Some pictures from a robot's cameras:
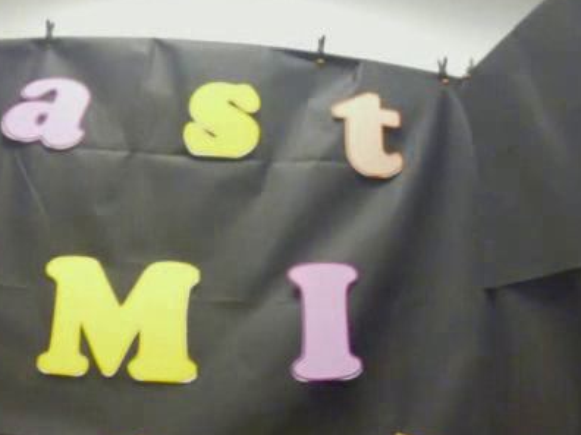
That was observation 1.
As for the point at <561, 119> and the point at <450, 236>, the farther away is the point at <450, 236>.
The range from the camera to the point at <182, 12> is 1.634 m.
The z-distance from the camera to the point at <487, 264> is 1.107 m.
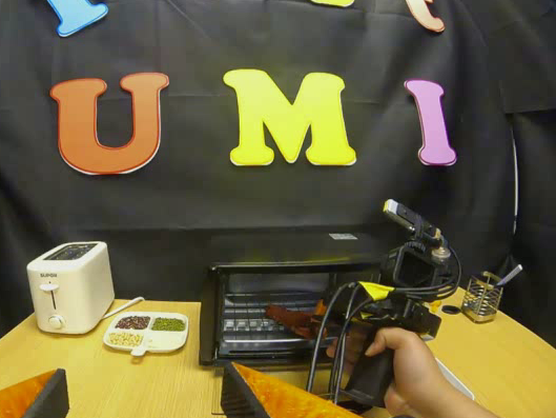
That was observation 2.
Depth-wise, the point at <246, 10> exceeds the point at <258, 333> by 0.297 m.
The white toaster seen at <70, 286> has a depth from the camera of 0.468 m.
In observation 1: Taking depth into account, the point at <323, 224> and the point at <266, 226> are 0.139 m apart.
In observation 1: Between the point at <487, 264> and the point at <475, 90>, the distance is 0.579 m.
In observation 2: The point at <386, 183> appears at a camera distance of 0.872 m.
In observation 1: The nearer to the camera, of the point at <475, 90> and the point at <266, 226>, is the point at <266, 226>.
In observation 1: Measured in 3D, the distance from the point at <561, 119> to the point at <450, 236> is 0.437 m.
